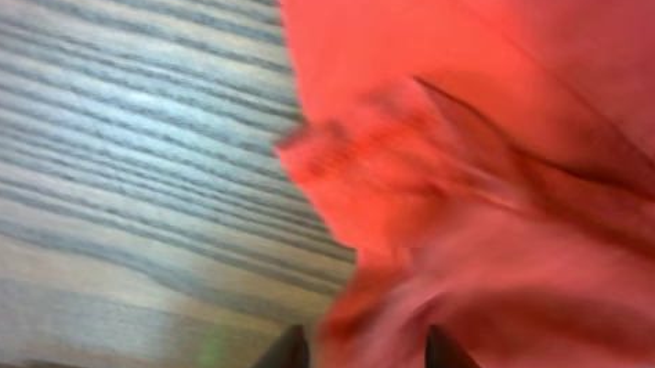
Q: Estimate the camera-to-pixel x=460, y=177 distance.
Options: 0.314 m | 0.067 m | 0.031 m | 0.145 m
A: 0.145 m
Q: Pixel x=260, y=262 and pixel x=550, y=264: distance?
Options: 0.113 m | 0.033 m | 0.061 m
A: 0.113 m
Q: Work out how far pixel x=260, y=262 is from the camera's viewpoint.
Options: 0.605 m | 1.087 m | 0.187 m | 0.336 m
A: 0.187 m
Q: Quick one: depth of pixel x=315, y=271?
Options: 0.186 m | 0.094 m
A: 0.186 m
